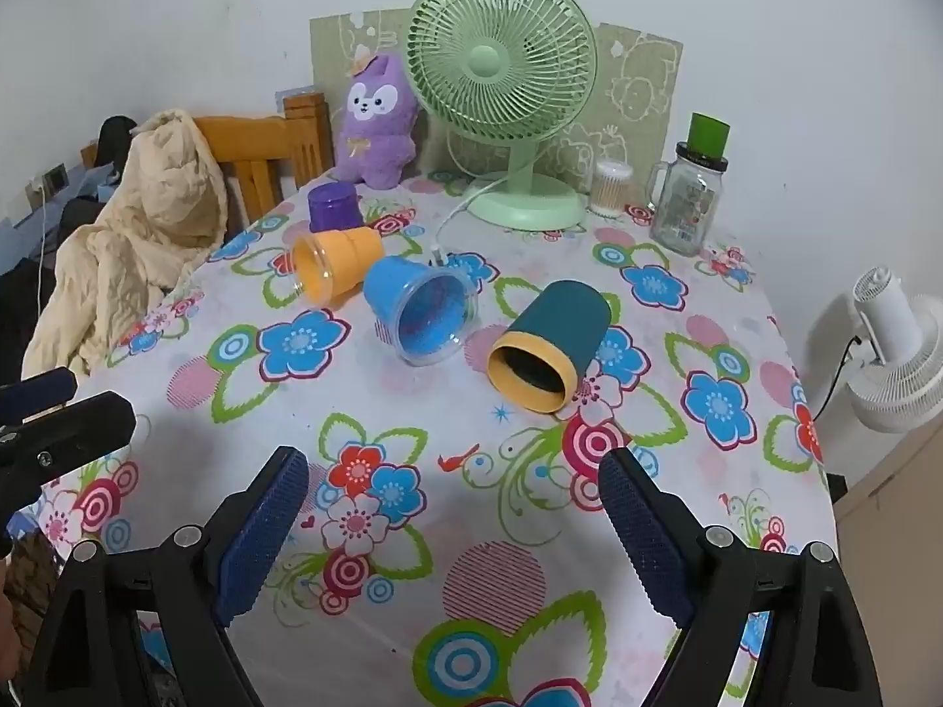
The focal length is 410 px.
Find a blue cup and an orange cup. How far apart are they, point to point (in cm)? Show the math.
Blue cup: pixel (424, 306), depth ≈ 34.6 cm
Orange cup: pixel (329, 262), depth ≈ 33.9 cm
Difference across the image ≈ 9.2 cm
Depth difference = 34.6 - 33.9 = 0.7 cm
Distance = sqrt(difference across the image^2 + depth difference^2) = sqrt(9.2^2 + 0.7^2) = 9.2 cm
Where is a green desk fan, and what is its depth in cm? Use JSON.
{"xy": [501, 52], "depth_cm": 32.2}
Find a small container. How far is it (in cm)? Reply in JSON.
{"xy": [610, 185], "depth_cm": 50.5}
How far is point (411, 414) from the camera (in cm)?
28.9
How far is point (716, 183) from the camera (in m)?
0.396
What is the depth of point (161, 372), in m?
0.310
